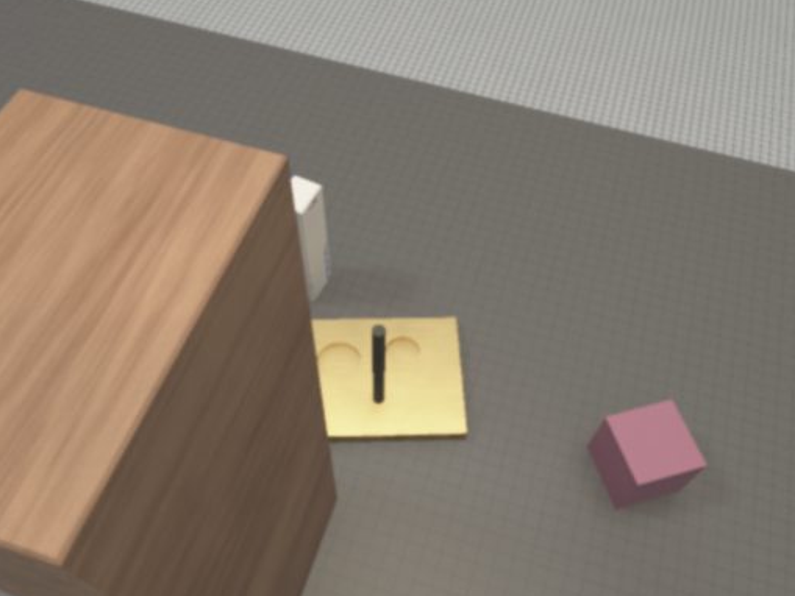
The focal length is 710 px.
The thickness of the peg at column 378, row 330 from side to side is 0.007 m.
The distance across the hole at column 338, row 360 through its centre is 0.024 m.
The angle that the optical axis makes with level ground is 55 deg.
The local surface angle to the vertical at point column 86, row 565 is 0 deg.
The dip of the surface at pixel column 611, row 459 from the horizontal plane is 90 deg.
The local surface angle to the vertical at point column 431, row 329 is 90 deg.
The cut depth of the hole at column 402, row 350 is 0.005 m.
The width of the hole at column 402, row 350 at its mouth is 0.019 m.
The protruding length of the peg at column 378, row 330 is 0.068 m.
